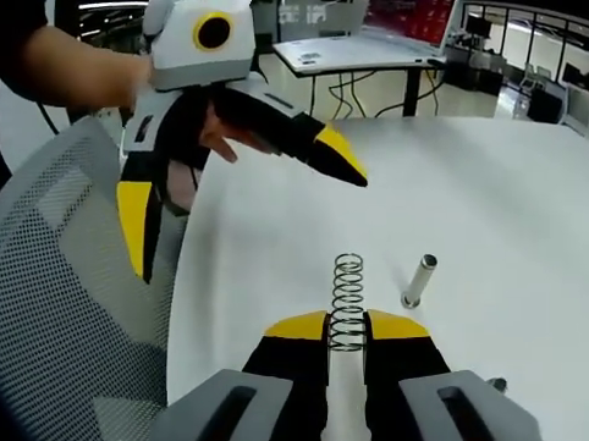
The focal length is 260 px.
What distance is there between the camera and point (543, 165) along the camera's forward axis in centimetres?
33.2

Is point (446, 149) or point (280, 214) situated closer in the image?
point (280, 214)

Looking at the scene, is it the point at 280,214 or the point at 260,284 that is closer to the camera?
the point at 260,284

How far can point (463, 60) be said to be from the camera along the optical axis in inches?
132.13

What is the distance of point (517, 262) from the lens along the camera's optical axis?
7.87 inches

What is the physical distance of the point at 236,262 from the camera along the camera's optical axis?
0.25 metres

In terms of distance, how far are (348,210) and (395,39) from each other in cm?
39.4

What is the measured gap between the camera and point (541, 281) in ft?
0.57

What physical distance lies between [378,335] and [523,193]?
37.7cm

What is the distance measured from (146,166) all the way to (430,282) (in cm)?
23.6

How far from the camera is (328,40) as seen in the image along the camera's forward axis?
1.553ft

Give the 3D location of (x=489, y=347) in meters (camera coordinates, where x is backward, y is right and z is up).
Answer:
(-0.148, 0.151, -0.110)

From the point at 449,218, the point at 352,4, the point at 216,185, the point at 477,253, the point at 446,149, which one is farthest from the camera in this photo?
the point at 352,4

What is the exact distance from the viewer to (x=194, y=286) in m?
0.23

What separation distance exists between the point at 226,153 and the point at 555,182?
53.7 centimetres

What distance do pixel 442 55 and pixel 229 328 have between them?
47.5 cm

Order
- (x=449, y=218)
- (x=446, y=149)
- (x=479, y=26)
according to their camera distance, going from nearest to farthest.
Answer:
(x=449, y=218) < (x=446, y=149) < (x=479, y=26)

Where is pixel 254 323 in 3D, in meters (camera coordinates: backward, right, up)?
(-0.200, -0.035, -0.084)

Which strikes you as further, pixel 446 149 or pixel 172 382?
pixel 446 149

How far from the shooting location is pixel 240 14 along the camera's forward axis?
128 millimetres

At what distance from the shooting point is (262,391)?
2.25 inches

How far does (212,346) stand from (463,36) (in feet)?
18.58

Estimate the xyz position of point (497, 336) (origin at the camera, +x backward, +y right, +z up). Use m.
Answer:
(-0.153, 0.164, -0.104)
